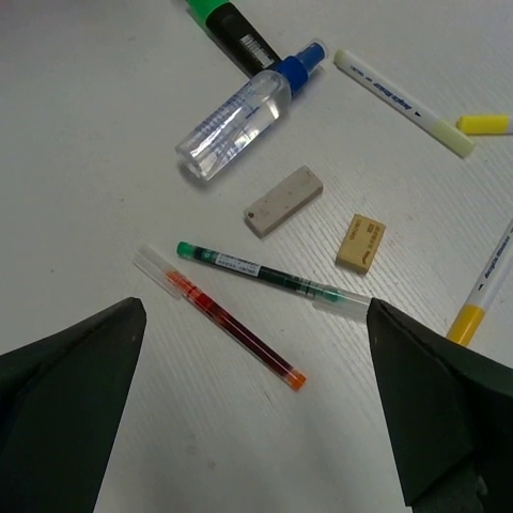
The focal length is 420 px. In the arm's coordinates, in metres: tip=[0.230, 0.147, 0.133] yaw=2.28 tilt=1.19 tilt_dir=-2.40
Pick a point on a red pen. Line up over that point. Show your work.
Red pen: at (235, 328)
Spot straight below the gripper: (277, 347)
Offset right in the image ≈ -0.026 m
Offset up in the image ≈ 0.012 m
Image right, in the arm's axes = (cos(yaw), sin(yaw)) = (cos(2.28), sin(2.28)) = (-0.651, 0.759)
Image up, in the arm's axes = (-sin(yaw), cos(yaw)) = (-0.759, -0.651)
Move = offset right · image right + offset up · image up = -0.026 · (-0.651, 0.759) + 0.012 · (-0.759, -0.651) = (0.008, -0.028) m
Target = tip + move = (0.230, 0.147) + (0.008, -0.028) = (0.238, 0.119) m
Distance to move = √(0.008² + (-0.028)²) = 0.029 m
Lined up to begin with (within 0.02 m)? 0.029 ≥ 0.02, so no
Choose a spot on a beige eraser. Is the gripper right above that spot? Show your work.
Beige eraser: at (360, 243)
Spot straight below the gripper: (277, 347)
Offset right in the image ≈ 0.055 m
Offset up in the image ≈ 0.064 m
Image right, in the arm's axes = (cos(yaw), sin(yaw)) = (cos(2.28), sin(2.28)) = (-0.651, 0.759)
Image up, in the arm's axes = (-sin(yaw), cos(yaw)) = (-0.759, -0.651)
Move = offset right · image right + offset up · image up = 0.055 · (-0.651, 0.759) + 0.064 · (-0.759, -0.651) = (-0.084, 0.000) m
Target = tip + move = (0.230, 0.147) + (-0.084, 0.000) = (0.146, 0.147) m
Distance to move = √((-0.084)² + 0.000²) = 0.084 m
Lined up (within 0.02 m)? 0.084 ≥ 0.02, so no
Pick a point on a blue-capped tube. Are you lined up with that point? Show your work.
Blue-capped tube: at (246, 110)
Spot straight below the gripper: (277, 347)
Offset right in the image ≈ -0.019 m
Offset up in the image ≈ 0.157 m
Image right, in the arm's axes = (cos(yaw), sin(yaw)) = (cos(2.28), sin(2.28)) = (-0.651, 0.759)
Image up, in the arm's axes = (-sin(yaw), cos(yaw)) = (-0.759, -0.651)
Move = offset right · image right + offset up · image up = -0.019 · (-0.651, 0.759) + 0.157 · (-0.759, -0.651) = (-0.107, -0.117) m
Target = tip + move = (0.230, 0.147) + (-0.107, -0.117) = (0.123, 0.030) m
Distance to move = √((-0.107)² + (-0.117)²) = 0.159 m
Lined up (within 0.02 m)? 0.159 ≥ 0.02, so no
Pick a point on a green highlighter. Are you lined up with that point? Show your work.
Green highlighter: at (230, 25)
Spot straight below the gripper: (277, 347)
Offset right in the image ≈ -0.035 m
Offset up in the image ≈ 0.241 m
Image right, in the arm's axes = (cos(yaw), sin(yaw)) = (cos(2.28), sin(2.28)) = (-0.651, 0.759)
Image up, in the arm's axes = (-sin(yaw), cos(yaw)) = (-0.759, -0.651)
Move = offset right · image right + offset up · image up = -0.035 · (-0.651, 0.759) + 0.241 · (-0.759, -0.651) = (-0.160, -0.183) m
Target = tip + move = (0.230, 0.147) + (-0.160, -0.183) = (0.070, -0.036) m
Distance to move = √((-0.160)² + (-0.183)²) = 0.243 m
Lined up (within 0.02 m)? 0.243 ≥ 0.02, so no
